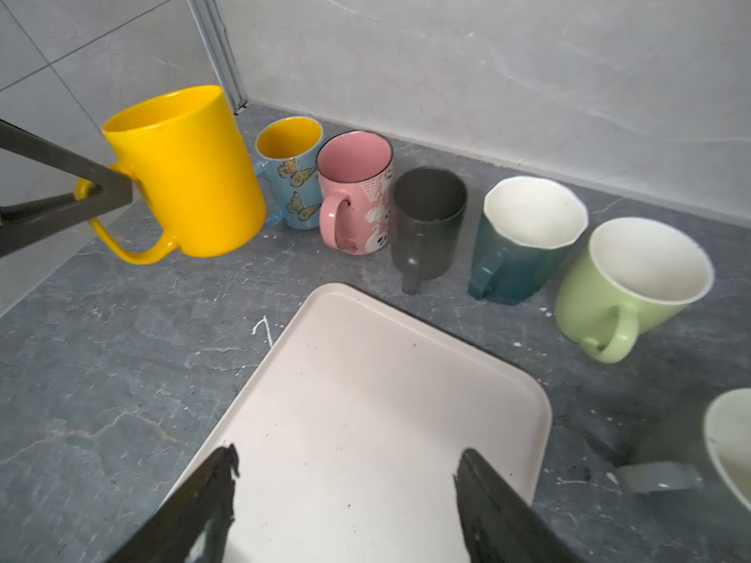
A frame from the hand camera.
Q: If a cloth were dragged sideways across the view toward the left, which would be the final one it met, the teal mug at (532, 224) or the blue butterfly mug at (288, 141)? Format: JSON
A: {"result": "the blue butterfly mug"}
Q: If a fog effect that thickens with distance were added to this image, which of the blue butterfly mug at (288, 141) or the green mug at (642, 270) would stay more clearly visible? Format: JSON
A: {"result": "the green mug"}
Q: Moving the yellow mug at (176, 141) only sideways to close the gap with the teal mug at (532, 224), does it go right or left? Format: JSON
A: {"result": "right"}
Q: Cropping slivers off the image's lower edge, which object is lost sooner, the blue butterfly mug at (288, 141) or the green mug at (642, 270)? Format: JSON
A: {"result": "the green mug"}
